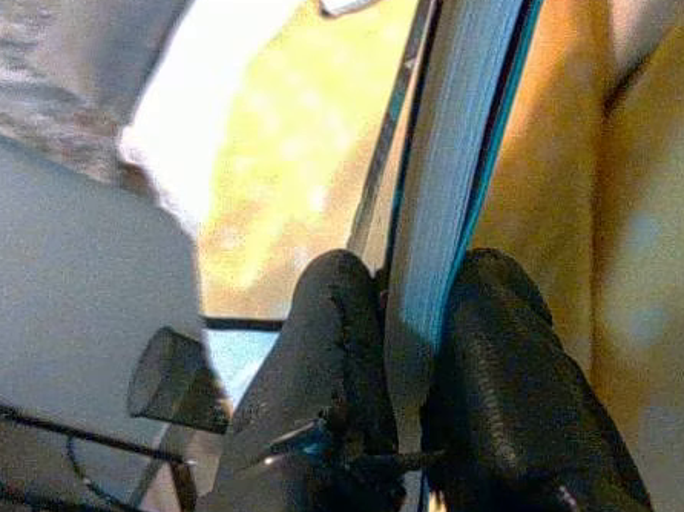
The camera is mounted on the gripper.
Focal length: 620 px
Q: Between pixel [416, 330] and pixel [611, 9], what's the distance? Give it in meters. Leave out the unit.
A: 0.174
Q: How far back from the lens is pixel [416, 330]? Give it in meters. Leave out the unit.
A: 0.079
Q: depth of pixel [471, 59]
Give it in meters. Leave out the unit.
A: 0.065
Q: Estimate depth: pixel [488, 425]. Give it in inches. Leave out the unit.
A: 2.6
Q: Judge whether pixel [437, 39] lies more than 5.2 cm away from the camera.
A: yes
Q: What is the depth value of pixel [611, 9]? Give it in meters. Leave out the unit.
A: 0.202
